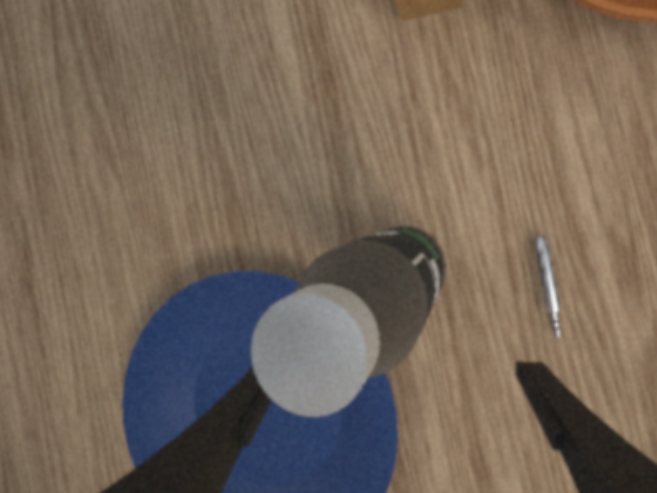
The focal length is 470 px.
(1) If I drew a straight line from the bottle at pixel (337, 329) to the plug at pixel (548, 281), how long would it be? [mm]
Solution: ~151 mm
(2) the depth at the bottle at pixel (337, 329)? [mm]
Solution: The depth is 115 mm.
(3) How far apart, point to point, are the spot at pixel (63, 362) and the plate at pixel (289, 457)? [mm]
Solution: About 162 mm.
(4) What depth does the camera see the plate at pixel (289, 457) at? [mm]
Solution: I'd say 284 mm.
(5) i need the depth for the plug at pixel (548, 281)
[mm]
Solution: Its depth is about 222 mm.
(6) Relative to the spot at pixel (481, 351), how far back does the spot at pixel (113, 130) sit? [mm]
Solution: About 60 mm.
